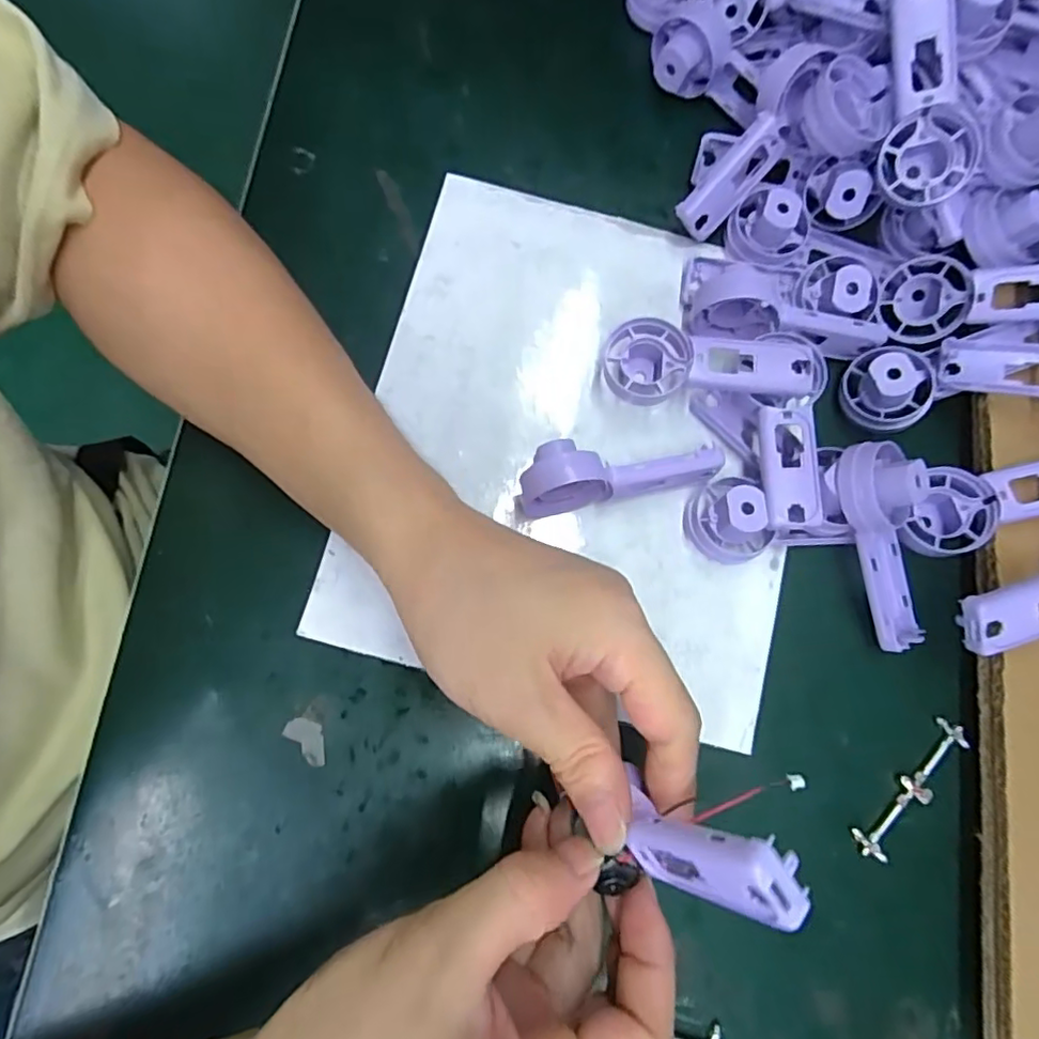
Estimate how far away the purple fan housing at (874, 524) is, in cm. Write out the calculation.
Edge pixels: (884, 441), (884, 651)
Actual span: about 9.4 cm
Apparent span = 651 - 441 = 210 px
Focal length: about 630 px
Distance = focal length * actual span / apparent span = 630 * 9.4 / 210 = 28.2 cm
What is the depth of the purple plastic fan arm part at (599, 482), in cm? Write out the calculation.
Edge pixels: (515, 498), (722, 453)
Actual span: about 9.7 cm
Apparent span = sqrt((722 - 515)^2 + (498 - 453)^2) = 212 px
Distance = focal length * actual span / apparent span = 630 * 9.7 / 212 = 28.8 cm
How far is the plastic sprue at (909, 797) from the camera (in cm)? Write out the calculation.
Edge pixels: (957, 724), (862, 856)
Actual span: about 7.3 cm
Apparent span = sqrt((957 - 862)^2 + (856 - 724)^2) = 163 px
Distance = focal length * actual span / apparent span = 630 * 7.3 / 163 = 28.2 cm
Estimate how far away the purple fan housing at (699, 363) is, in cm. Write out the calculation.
Edge pixels: (600, 362), (817, 362)
Actual span: about 10.3 cm
Apparent span = 817 - 600 = 217 px
Distance = focal length * actual span / apparent span = 630 * 10.3 / 217 = 29.9 cm
